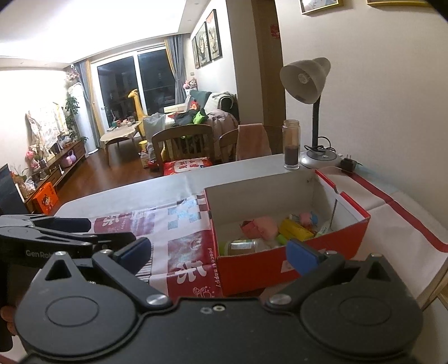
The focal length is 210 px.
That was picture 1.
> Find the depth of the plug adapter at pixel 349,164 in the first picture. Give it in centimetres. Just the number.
64.3
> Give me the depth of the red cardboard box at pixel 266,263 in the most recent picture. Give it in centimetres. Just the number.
29.3
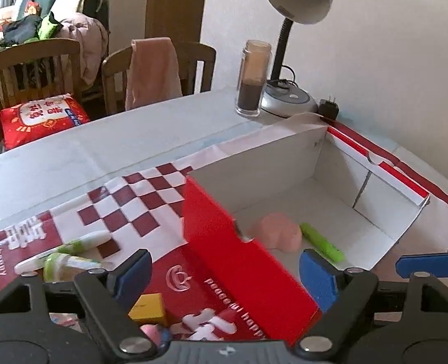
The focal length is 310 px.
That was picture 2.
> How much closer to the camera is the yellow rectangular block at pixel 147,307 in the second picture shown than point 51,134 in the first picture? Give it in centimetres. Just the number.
241.9
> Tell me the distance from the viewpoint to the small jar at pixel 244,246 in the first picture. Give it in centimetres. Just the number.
35.6
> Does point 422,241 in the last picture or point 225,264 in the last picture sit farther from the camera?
point 422,241 in the last picture
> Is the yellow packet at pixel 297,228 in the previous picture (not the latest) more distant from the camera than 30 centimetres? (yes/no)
yes
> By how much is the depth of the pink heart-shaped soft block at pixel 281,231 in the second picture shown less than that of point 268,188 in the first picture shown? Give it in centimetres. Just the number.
6.6
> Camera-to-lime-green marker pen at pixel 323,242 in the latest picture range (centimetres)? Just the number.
41.2
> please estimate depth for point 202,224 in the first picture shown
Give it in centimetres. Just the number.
51.3
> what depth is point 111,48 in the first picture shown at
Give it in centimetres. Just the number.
332.6
